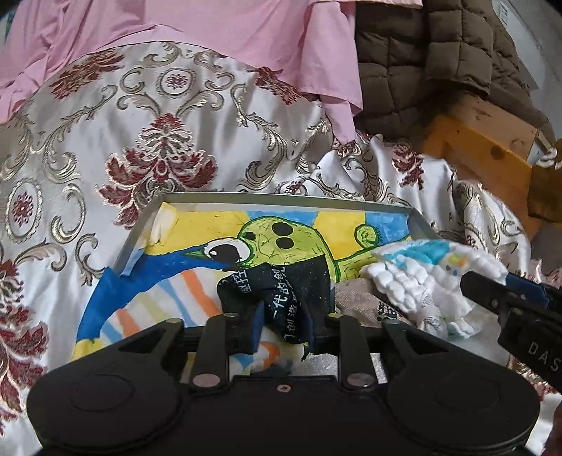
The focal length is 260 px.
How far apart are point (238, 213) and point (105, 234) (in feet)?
0.58

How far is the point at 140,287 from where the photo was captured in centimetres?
21.0

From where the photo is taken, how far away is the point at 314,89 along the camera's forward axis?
473 mm

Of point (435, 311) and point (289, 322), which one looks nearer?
point (289, 322)

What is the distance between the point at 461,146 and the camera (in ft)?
1.35

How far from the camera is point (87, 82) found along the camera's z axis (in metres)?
0.28

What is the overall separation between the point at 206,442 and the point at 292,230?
29.2cm

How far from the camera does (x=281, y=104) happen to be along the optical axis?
39.2 cm

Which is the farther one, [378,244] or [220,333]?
[378,244]

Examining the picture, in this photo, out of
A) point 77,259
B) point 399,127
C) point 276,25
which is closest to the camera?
point 77,259

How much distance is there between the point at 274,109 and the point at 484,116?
16.61 inches

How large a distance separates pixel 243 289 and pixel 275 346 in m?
0.05

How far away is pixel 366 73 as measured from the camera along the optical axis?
0.47m

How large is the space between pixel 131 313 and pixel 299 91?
513mm

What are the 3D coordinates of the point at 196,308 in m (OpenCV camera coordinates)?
(-0.065, 0.050, 0.184)

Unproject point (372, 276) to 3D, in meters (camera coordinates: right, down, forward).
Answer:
(0.076, 0.030, 0.218)

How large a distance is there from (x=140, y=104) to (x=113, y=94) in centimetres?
5.4

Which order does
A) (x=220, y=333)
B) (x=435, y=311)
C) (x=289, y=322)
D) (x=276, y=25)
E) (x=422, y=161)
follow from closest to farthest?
(x=220, y=333) → (x=289, y=322) → (x=435, y=311) → (x=422, y=161) → (x=276, y=25)

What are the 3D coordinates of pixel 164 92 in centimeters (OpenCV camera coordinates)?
(-18.5, -23.0, 32.6)

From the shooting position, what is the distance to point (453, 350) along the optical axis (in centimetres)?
6.5

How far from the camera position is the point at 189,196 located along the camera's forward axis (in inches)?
12.56

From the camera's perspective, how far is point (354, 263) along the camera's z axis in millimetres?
296

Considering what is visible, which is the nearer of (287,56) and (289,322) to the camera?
(289,322)
